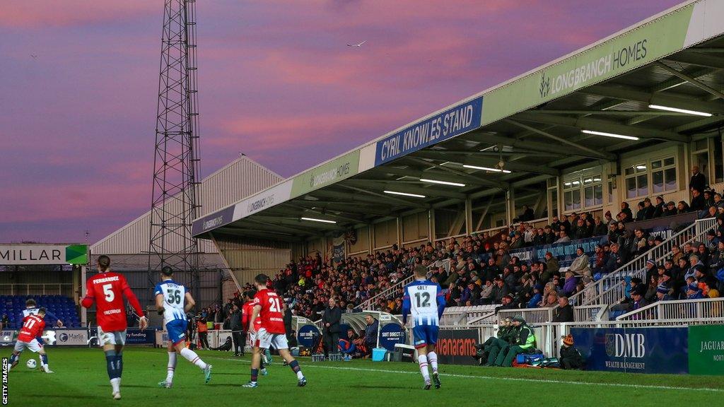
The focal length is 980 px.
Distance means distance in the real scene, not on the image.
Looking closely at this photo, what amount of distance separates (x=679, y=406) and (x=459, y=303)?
63.7 ft

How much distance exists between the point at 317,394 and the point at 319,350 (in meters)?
18.1

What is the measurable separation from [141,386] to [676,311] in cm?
1020

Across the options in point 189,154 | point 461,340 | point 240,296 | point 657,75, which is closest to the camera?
point 657,75

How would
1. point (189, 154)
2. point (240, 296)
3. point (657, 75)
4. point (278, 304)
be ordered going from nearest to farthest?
point (278, 304) → point (657, 75) → point (240, 296) → point (189, 154)

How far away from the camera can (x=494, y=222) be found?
124 ft

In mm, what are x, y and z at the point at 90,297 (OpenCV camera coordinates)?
(-3860, 1334, 13922)

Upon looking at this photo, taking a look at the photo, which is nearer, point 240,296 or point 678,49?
point 678,49

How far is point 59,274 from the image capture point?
202 feet

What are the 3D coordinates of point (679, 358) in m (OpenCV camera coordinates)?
(5.77, 2.82, 17.77)

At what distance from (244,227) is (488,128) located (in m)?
28.4

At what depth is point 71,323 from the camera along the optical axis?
5697 cm

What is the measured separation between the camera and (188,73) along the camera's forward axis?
58688 millimetres

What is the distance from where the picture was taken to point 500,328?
23.2m

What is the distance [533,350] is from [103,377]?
9348mm

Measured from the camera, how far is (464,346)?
25.4 meters

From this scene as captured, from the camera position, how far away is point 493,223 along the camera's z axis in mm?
37906

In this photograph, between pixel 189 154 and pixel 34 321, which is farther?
pixel 189 154

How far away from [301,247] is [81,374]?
36966 mm

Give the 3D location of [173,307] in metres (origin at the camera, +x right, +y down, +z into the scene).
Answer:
(-3.30, 1.81, 17.12)

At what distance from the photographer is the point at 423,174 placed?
3466 centimetres

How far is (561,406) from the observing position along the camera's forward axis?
11711 mm

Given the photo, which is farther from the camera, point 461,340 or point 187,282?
point 187,282
